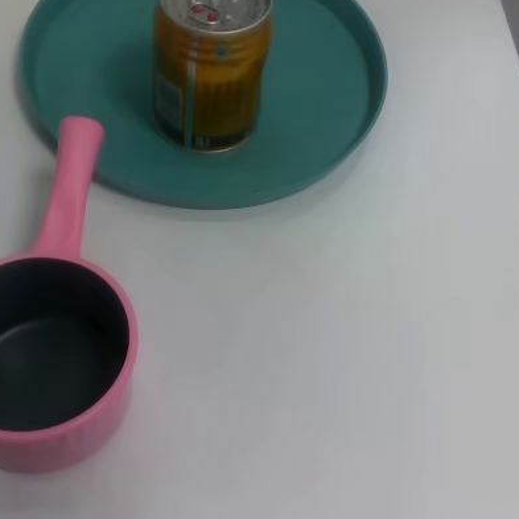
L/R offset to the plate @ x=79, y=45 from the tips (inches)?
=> left by 3.5
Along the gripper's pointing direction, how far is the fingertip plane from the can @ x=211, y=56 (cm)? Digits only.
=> 31.0
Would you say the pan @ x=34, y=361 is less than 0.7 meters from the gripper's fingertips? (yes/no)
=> Yes.
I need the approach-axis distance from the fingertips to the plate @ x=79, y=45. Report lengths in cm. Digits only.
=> 41.9
